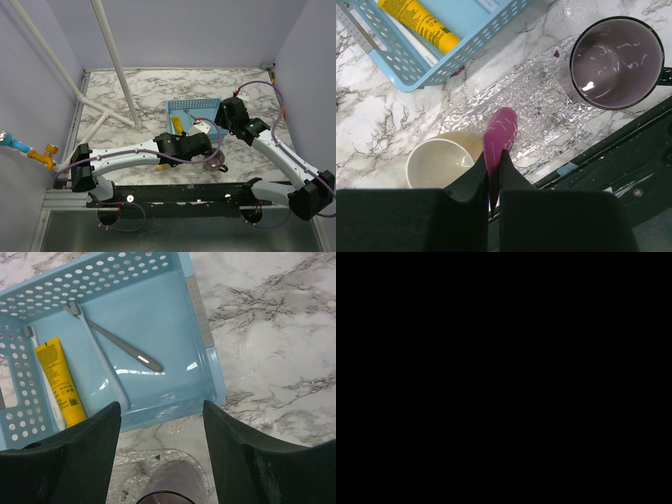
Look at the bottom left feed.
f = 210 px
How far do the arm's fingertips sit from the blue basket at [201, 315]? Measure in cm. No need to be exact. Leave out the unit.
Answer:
12
